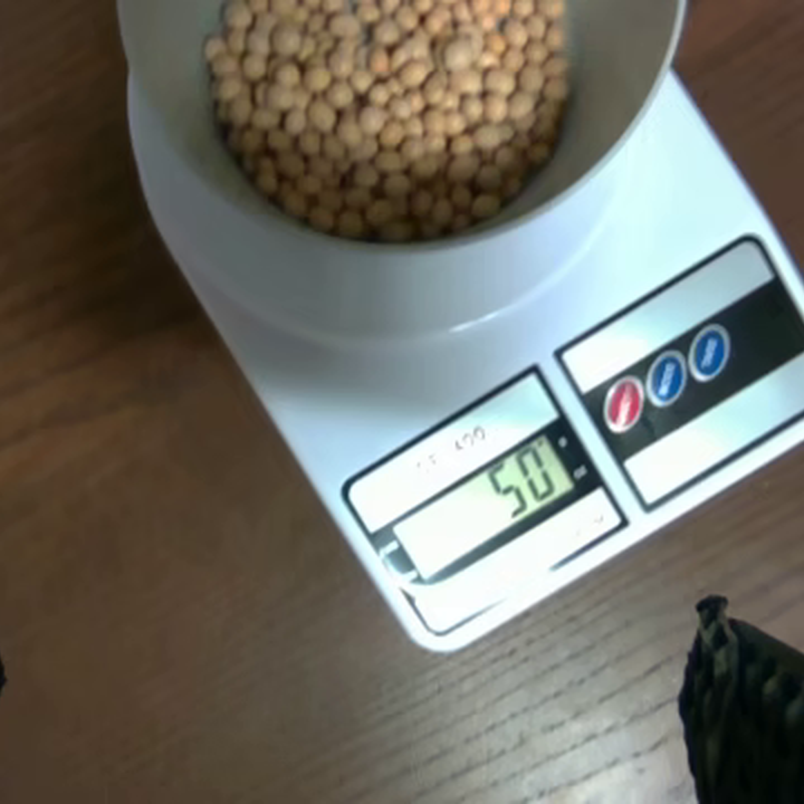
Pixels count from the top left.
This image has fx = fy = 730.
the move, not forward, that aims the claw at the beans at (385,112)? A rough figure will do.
Right: 1 cm, up: 6 cm
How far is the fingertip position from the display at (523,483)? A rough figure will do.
13 cm
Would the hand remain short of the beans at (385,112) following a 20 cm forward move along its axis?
No
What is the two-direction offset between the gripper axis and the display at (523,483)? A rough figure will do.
Right: 5 cm, down: 4 cm
